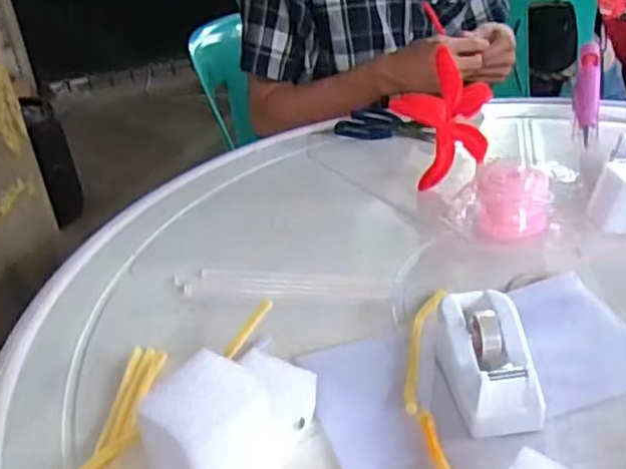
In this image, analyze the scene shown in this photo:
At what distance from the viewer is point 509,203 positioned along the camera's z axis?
619mm

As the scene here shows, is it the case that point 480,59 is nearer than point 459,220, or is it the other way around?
point 459,220

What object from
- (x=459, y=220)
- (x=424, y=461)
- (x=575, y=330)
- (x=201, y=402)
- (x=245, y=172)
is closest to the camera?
(x=201, y=402)

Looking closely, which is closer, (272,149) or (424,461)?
(424,461)

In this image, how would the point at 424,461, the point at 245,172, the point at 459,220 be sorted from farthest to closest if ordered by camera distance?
the point at 245,172
the point at 459,220
the point at 424,461

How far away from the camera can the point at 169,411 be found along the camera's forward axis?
14.47 inches

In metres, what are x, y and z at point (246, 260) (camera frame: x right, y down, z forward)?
(-0.061, 0.024, 0.640)

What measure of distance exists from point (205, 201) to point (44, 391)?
0.28 m

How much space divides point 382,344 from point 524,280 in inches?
5.41

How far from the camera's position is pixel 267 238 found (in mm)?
669

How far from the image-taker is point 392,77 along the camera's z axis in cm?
95.8

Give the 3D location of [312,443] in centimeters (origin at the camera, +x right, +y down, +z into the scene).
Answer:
(0.0, 13.4, 44.5)

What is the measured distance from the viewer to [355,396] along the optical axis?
477 mm

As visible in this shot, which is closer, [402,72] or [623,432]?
[623,432]

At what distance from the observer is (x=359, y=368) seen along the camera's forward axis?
50.2 cm

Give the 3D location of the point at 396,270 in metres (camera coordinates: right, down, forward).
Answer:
(0.073, 0.031, 0.604)

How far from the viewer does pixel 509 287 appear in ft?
1.84

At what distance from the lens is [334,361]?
51.0 cm

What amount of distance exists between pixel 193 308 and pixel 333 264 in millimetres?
132

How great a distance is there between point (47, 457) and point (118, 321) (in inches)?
5.46

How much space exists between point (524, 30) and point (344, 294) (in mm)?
1186

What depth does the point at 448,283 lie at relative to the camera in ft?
1.90

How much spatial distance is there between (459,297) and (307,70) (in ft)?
2.05
